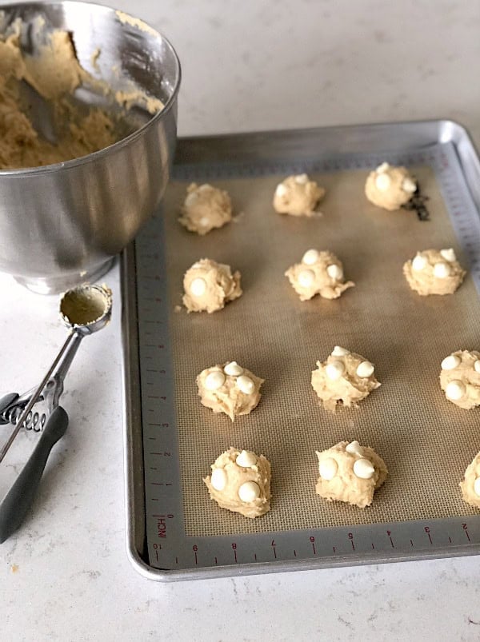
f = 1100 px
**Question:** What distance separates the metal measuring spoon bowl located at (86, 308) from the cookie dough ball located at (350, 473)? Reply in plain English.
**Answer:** Approximately 234mm.

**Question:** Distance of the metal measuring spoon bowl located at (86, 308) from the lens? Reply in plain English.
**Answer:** About 806mm.

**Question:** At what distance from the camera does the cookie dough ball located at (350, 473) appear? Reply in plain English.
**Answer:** The camera is 710mm from the cookie dough ball located at (350, 473).

